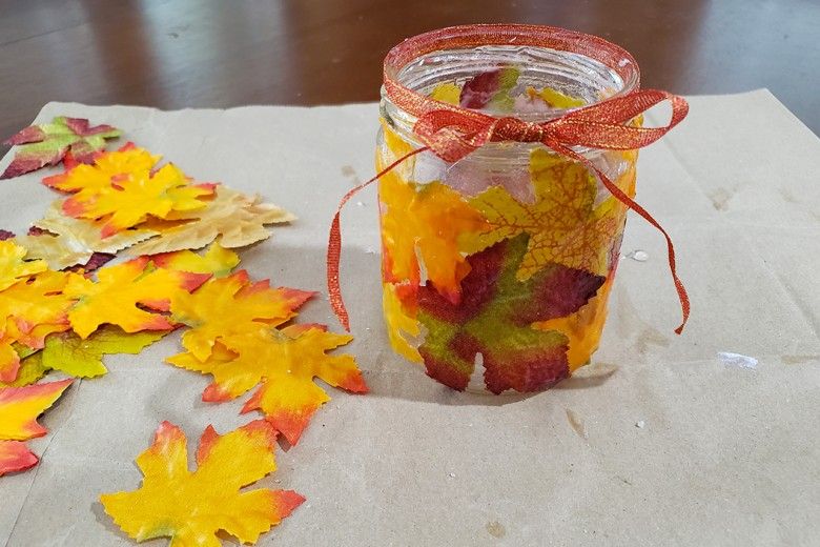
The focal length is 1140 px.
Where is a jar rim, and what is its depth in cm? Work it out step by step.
Location: (505, 38)
Edges: (385, 57), (629, 53)
Size in the image = sqrt((629 - 385)^2 + (57 - 53)^2) = 244 px
Actual size ≈ 8.8 cm
Distance = focal length * actual size / size in the image = 1140 * 8.8 / 244 = 41.1 cm
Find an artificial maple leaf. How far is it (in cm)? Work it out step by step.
Location: (203, 489)
Edges: (106, 508), (274, 470)
Size in the image = sqrt((274 - 106)^2 + (508 - 470)^2) = 172 px
Actual size ≈ 5.8 cm
Distance = focal length * actual size / size in the image = 1140 * 5.8 / 172 = 38.4 cm
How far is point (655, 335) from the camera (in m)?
0.447
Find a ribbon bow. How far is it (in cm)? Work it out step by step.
Location: (554, 135)
Edges: (343, 198), (687, 113)
Size in the image = sqrt((687 - 343)^2 + (198 - 113)^2) = 354 px
Actual size ≈ 11.3 cm
Distance = focal length * actual size / size in the image = 1140 * 11.3 / 354 = 36.4 cm
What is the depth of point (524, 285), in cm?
39.2
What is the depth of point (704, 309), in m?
0.459
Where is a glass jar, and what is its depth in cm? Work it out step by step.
Location: (499, 211)
Edges: (490, 391), (512, 25)
Size in the image = sqrt((512 - 490)^2 + (391 - 25)^2) = 367 px
Actual size ≈ 12.8 cm
Distance = focal length * actual size / size in the image = 1140 * 12.8 / 367 = 39.8 cm
